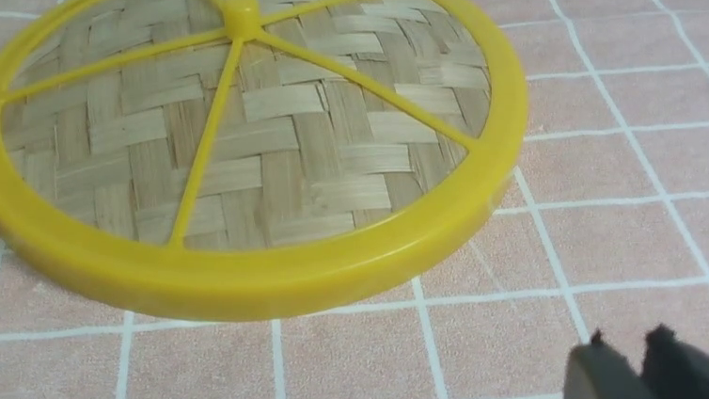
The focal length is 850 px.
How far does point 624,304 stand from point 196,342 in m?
0.137

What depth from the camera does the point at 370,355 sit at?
0.263m

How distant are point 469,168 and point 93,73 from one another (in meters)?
0.150

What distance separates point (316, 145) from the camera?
297 mm

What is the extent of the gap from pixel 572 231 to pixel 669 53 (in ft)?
0.407

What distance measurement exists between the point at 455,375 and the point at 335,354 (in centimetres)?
3.7

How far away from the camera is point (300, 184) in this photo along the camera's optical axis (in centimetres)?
28.6

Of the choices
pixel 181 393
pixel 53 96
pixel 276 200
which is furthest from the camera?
pixel 53 96

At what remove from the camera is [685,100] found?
357mm

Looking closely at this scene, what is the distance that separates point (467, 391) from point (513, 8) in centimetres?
21.7

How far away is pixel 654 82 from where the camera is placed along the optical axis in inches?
14.40

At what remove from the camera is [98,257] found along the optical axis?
0.886 feet

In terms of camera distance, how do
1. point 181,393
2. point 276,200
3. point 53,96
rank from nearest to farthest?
point 181,393, point 276,200, point 53,96

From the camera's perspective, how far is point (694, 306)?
278 millimetres

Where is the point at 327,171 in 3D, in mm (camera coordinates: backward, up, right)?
(-290, 9, -9)

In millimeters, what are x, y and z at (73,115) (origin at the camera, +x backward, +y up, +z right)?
(-314, 32, -105)

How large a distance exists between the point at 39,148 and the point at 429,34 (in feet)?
0.527

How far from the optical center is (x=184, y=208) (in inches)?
11.04

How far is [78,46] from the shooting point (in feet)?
1.138

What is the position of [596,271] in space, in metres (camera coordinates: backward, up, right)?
(-0.289, -0.024, 0.080)

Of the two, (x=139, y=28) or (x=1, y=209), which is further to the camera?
(x=139, y=28)

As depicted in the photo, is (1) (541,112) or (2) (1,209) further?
(1) (541,112)
